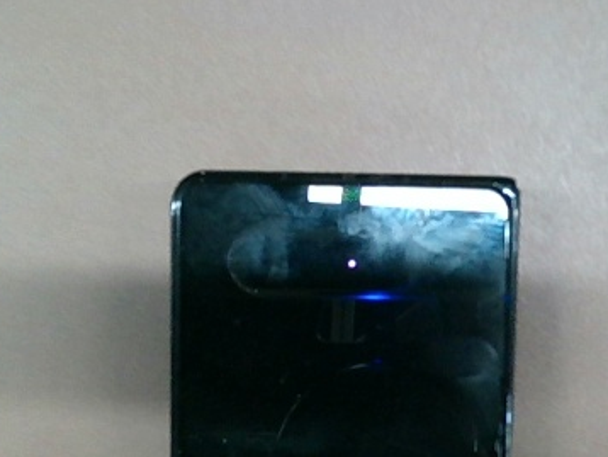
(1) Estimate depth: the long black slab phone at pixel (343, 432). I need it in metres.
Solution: about 0.130m
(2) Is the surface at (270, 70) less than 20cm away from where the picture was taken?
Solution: yes
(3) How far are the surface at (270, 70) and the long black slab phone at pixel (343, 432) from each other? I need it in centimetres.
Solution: about 8.1cm
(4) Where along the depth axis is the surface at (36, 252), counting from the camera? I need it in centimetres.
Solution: about 16.2cm
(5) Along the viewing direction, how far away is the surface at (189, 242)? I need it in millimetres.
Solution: about 136mm
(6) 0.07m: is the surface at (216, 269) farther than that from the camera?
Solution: yes
